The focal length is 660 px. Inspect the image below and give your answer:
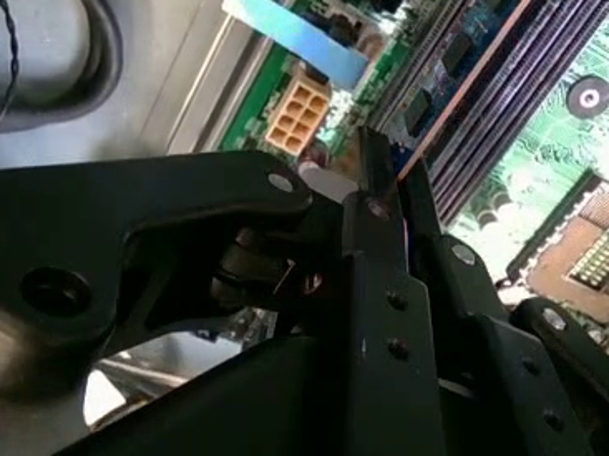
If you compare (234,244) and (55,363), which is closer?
(55,363)

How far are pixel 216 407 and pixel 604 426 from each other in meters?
0.062

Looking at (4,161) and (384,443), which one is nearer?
(384,443)

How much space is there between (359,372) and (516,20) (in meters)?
0.114

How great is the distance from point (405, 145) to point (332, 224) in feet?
0.192

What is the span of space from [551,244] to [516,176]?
0.084 feet

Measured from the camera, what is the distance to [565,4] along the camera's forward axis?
0.151 meters

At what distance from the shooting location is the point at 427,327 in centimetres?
9.0

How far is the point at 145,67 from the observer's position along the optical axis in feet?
0.612

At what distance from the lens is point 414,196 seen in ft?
0.452

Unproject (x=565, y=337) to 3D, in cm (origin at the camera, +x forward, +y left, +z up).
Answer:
(10.9, -4.4, -1.9)

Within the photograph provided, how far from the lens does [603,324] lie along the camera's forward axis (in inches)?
8.20

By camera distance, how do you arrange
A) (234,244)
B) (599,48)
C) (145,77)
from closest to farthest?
1. (234,244)
2. (599,48)
3. (145,77)

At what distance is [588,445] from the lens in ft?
0.260

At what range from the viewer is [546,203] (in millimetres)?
188

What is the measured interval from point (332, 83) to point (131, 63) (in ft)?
0.198

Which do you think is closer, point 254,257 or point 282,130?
point 254,257

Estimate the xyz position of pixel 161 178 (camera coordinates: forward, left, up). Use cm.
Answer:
(9.5, 2.0, 0.7)

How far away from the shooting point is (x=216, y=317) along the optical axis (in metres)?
0.107

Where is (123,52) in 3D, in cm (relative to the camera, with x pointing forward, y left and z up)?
(18.4, 5.0, 4.9)

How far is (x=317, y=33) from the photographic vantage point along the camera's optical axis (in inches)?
5.75

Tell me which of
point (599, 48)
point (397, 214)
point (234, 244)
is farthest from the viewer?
point (599, 48)

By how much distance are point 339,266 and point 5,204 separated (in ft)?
0.160
